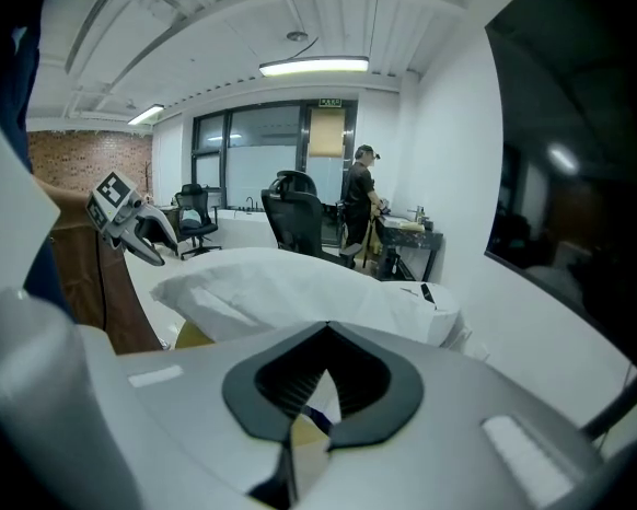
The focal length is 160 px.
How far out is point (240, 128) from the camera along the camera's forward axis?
2.566m

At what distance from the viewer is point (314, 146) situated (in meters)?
2.497

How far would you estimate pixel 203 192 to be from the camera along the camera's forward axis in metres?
2.239

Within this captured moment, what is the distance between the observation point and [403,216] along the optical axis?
1.878 meters

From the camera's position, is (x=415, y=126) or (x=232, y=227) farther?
(x=232, y=227)

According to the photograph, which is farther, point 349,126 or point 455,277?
point 349,126

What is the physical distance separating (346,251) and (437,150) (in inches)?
52.20

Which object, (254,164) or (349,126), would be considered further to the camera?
(254,164)

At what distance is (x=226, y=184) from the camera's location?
3006 mm

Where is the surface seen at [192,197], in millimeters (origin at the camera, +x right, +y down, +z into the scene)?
(-1975, -851, 2142)

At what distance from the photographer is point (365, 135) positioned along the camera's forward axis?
6.539 feet

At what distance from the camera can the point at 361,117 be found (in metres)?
1.903

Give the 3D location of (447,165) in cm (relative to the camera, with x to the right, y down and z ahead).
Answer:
(106.9, -73.3, 102.9)

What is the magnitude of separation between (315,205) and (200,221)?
2250mm

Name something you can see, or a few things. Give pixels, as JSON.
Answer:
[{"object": "covered pillow", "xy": [294, 290]}]

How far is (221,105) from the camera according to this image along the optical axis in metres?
2.225

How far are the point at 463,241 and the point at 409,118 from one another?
185.1 cm

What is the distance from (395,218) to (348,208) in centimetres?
55.8
